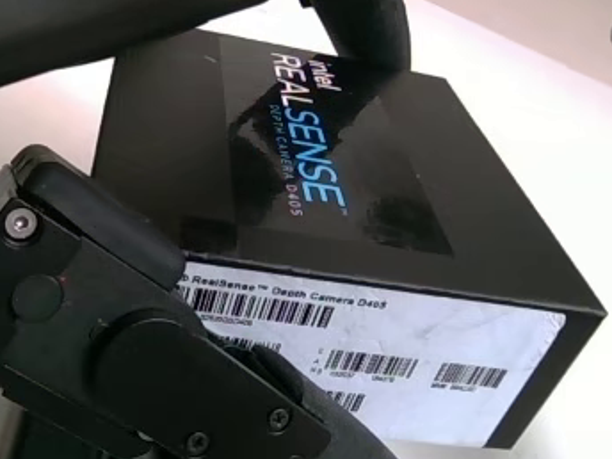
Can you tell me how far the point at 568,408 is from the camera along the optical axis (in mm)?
399

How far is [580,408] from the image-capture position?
0.407 m

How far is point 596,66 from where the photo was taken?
671 millimetres

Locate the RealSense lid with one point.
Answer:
(340,216)

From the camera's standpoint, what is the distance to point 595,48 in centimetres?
65.2

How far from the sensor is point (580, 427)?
394 mm
